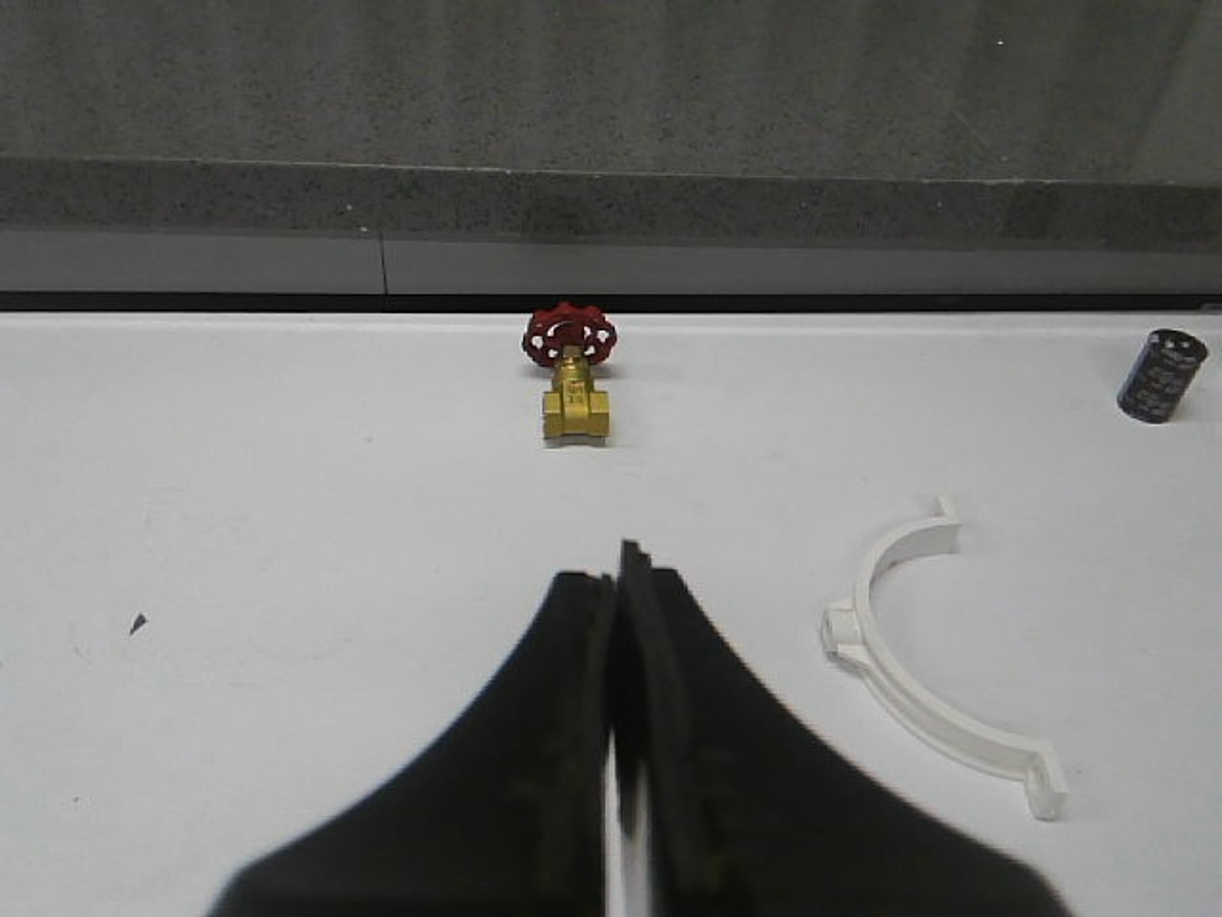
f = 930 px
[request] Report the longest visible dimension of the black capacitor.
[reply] 5.2cm
